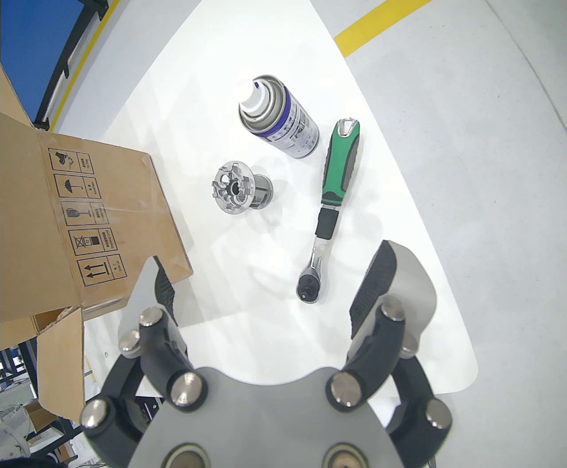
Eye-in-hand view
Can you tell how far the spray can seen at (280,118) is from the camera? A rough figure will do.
17cm
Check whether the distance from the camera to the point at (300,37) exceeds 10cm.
Yes
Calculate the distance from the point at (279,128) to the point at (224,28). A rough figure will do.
24cm
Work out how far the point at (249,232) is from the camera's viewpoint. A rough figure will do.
31cm
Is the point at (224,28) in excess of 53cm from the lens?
No
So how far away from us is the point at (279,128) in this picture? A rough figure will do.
18cm
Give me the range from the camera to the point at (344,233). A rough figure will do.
25cm
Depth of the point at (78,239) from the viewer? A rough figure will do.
25cm
